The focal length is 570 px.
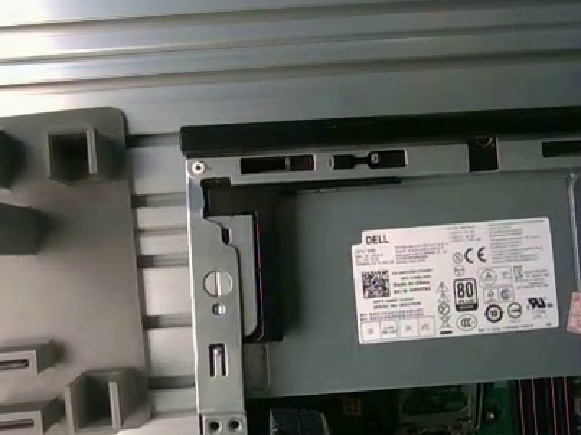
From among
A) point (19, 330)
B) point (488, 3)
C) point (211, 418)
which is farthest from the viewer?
point (488, 3)

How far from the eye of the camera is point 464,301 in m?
0.220

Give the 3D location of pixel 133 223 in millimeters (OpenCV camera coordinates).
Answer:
(-103, 4, 367)

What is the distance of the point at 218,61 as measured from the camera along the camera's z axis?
377 mm

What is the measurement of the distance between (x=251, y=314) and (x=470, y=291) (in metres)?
0.085

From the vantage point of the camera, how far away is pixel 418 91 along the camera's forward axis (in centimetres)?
38.5

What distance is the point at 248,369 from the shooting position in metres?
0.213

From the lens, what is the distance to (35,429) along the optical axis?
0.330 meters

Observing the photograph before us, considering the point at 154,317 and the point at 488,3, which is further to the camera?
the point at 488,3

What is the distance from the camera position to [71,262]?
35.9cm

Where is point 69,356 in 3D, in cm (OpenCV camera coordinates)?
(-14.1, 8.9, 35.6)

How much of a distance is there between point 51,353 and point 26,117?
0.503ft

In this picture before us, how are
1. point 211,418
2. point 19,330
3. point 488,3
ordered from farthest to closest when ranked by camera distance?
point 488,3, point 19,330, point 211,418

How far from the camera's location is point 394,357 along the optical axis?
0.714 ft

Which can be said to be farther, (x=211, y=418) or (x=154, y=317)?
(x=154, y=317)

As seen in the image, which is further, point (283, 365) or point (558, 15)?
point (558, 15)

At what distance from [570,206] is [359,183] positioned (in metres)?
0.083

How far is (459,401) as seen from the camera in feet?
1.149

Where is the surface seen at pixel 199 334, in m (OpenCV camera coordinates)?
(-0.032, 0.041, 0.198)

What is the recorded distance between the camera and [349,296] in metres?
0.217

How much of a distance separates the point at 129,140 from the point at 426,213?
22.5 centimetres

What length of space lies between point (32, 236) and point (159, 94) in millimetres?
123

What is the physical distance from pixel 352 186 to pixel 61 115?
0.232 m
